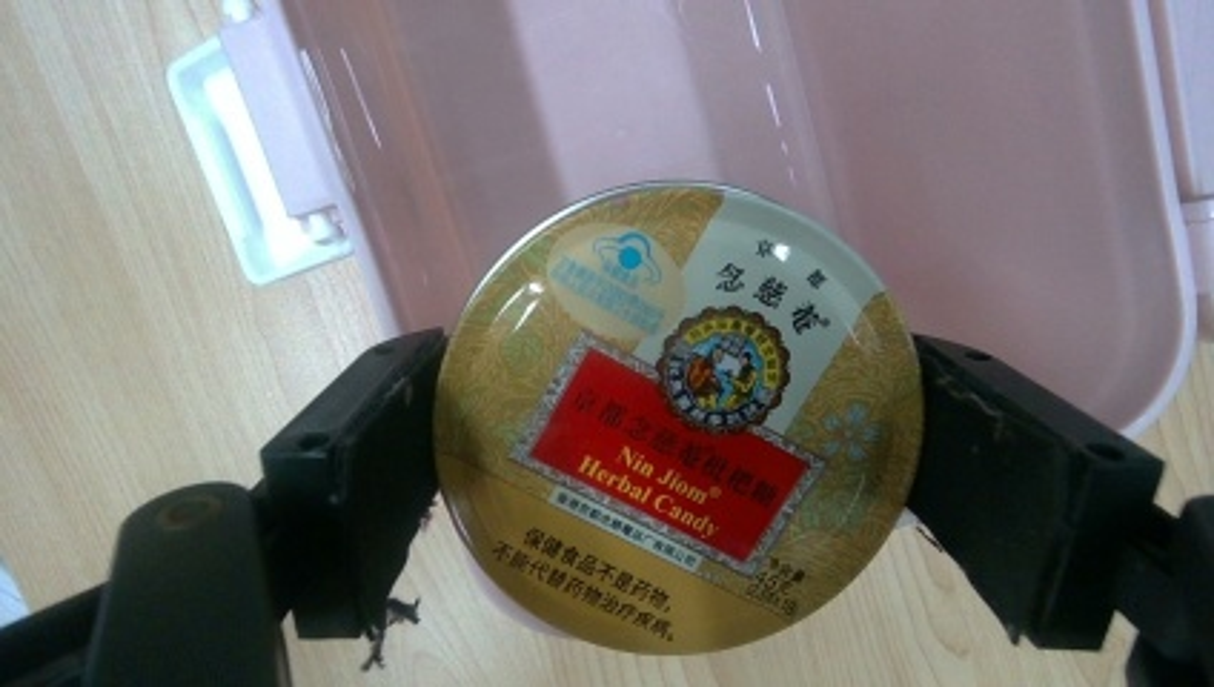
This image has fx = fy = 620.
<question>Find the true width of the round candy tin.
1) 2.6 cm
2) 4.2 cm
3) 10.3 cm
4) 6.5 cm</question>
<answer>4</answer>
